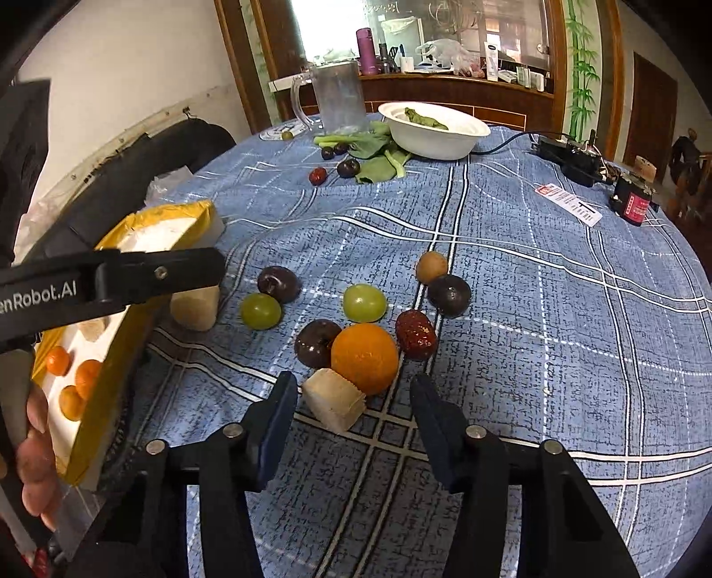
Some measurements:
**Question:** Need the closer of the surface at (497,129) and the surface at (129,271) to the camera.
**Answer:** surface at (129,271)

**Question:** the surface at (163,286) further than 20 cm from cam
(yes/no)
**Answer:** no

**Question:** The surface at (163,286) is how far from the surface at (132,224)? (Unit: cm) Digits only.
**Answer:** 30.6

